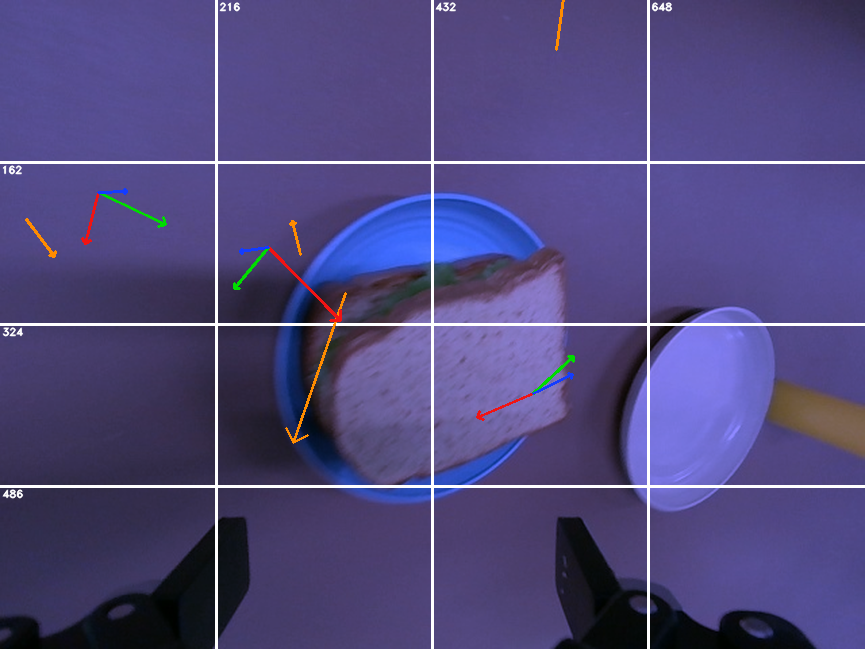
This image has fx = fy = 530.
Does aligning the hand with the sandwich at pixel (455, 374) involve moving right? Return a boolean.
True
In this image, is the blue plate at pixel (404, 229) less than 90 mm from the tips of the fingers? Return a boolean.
False
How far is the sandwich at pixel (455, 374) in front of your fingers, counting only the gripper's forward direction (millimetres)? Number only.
103
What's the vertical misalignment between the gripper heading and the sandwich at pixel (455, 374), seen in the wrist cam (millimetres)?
up: 32
